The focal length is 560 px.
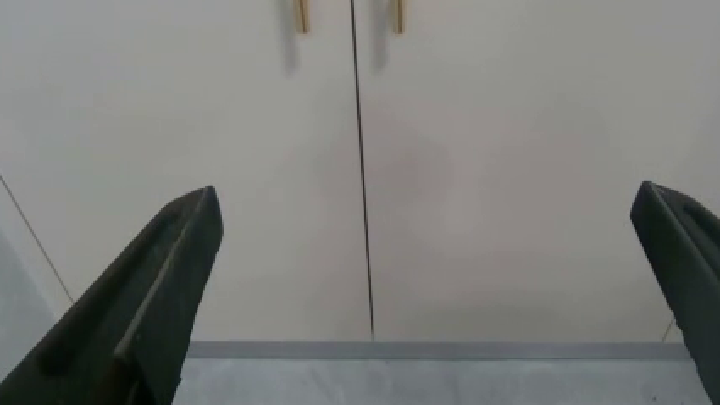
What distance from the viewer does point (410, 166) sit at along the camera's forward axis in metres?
0.577

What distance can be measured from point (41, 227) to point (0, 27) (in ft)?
0.778

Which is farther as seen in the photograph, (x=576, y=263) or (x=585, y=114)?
(x=576, y=263)

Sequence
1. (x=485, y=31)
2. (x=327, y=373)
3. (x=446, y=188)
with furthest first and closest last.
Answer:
(x=327, y=373) → (x=446, y=188) → (x=485, y=31)

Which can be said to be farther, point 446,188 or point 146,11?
point 446,188

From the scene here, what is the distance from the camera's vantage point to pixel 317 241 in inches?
25.51

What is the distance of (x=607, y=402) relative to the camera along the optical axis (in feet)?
2.558

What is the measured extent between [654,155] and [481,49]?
0.721 feet

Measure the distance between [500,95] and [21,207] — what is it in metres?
0.531

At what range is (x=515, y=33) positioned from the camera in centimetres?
48.5

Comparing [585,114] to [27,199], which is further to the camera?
[27,199]

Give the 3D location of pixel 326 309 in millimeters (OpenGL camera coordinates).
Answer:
(-44, -141, -725)

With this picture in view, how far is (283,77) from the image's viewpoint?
0.521 metres

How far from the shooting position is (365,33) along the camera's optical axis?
492 mm

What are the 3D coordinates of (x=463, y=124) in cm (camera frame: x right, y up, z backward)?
(10.1, 7.6, -54.4)

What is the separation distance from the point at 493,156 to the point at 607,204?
5.76 inches

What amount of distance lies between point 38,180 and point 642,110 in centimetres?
62.5

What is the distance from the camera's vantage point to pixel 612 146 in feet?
1.806

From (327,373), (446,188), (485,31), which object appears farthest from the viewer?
(327,373)

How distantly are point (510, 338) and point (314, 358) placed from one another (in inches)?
12.25

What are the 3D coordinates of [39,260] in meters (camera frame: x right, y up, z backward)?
(-0.385, -0.070, -0.682)

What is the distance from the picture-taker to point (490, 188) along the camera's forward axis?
23.27 inches

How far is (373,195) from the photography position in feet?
1.978
